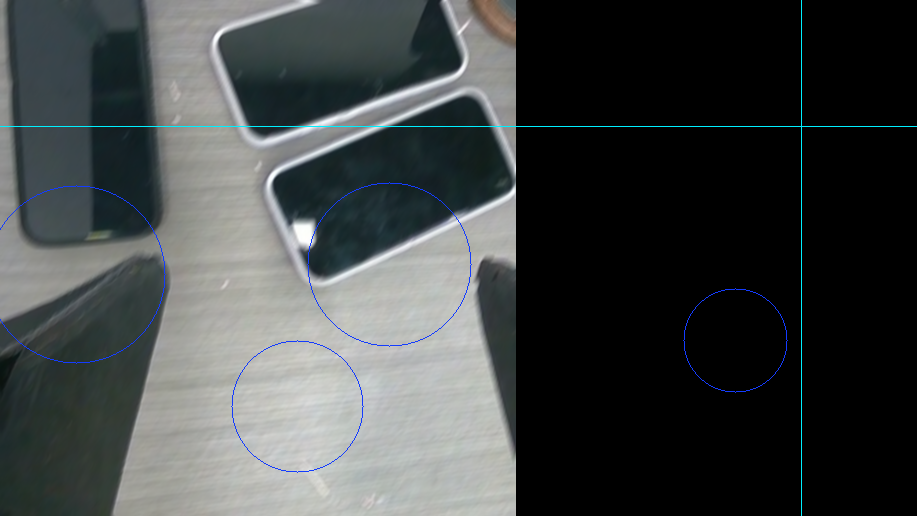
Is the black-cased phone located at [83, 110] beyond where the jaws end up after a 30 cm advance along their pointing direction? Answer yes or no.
No
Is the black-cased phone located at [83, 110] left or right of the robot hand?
Left
